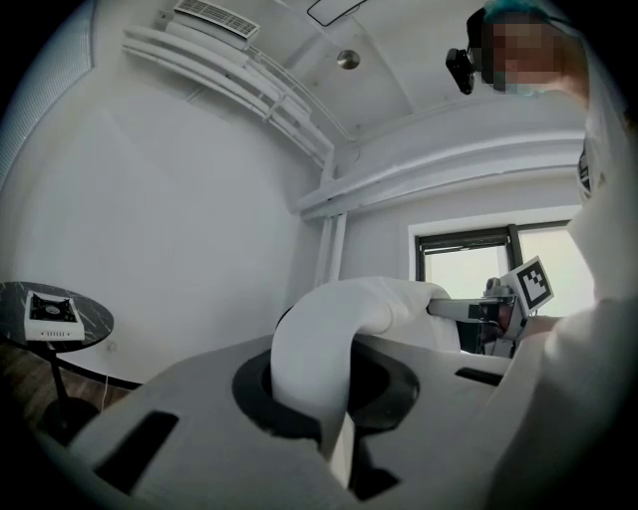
So how far is point (408, 238) from point (442, 170), in cm? 63.7
closest to cam between point (442, 170) and point (408, 238)? point (442, 170)
Figure out the depth difference between point (385, 224) and the closer point (362, 175)
Give it in cm. 37.9
